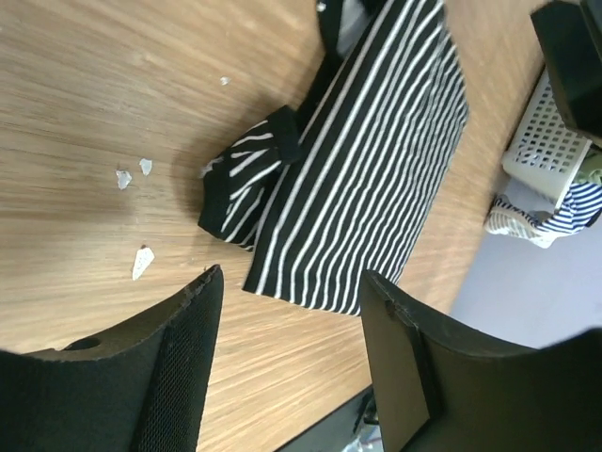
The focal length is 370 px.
Question: from the fingertips, is the small white scrap at column 145, row 256 under 5.5 cm away
Answer yes or no.
Answer: No

Question: right of the claw: the cloth at column 345, row 207? Answer yes or no.
Answer: Yes

